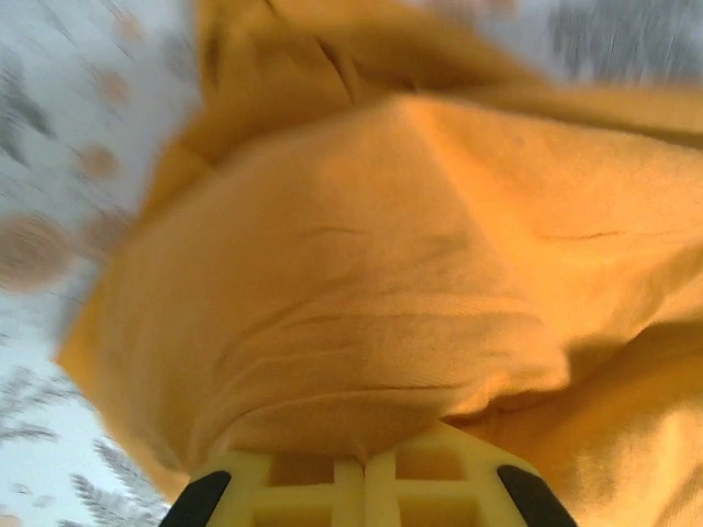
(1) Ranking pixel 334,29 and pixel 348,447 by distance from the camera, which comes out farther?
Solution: pixel 334,29
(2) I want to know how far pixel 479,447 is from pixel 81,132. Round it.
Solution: 25 cm
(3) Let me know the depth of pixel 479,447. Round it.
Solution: 7 cm
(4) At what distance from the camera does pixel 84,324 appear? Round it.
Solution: 21 cm
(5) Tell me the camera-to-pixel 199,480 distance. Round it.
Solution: 6 cm
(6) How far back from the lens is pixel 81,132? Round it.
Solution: 22 cm
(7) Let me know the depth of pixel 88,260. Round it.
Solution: 22 cm
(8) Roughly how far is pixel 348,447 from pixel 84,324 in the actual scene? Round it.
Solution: 19 cm
